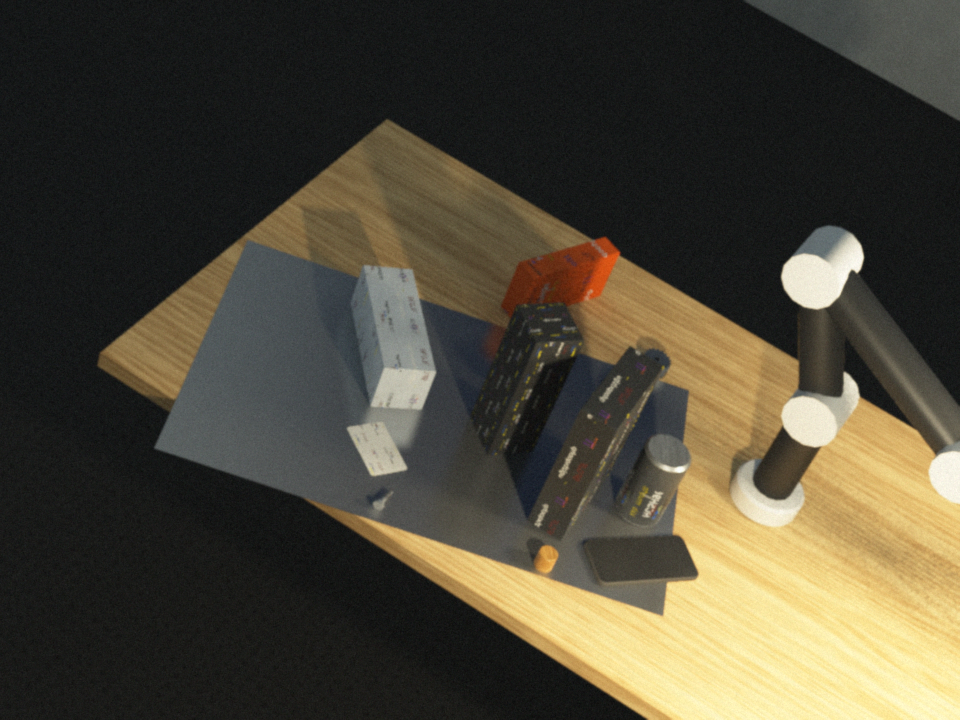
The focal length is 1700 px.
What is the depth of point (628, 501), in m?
2.278
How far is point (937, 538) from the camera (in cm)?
245.4
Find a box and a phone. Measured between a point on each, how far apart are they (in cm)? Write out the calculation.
Box: at (392, 338), depth ≈ 230.5 cm
Phone: at (640, 560), depth ≈ 224.4 cm
Difference in the image plane ≈ 44.2 cm
Depth difference = 230.5 - 224.4 = 6.1 cm
Straight-line distance = sqrt(difference in the image plane^2 + depth difference^2) = sqrt(44.2^2 + 6.1^2) = 44.6 cm
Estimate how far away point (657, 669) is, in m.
2.134
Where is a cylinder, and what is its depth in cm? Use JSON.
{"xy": [545, 559], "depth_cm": 217.4}
